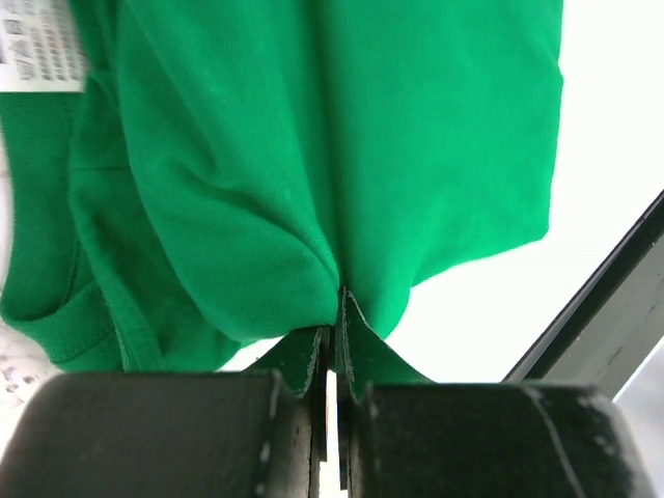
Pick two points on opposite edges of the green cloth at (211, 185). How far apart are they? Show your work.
Real size: about 20.5 cm
Edges: (14, 185), (550, 185)
Apparent size = 550 - 14 = 536 px
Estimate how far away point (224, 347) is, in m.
0.14
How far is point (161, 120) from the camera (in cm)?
11.1
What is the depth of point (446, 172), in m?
0.16
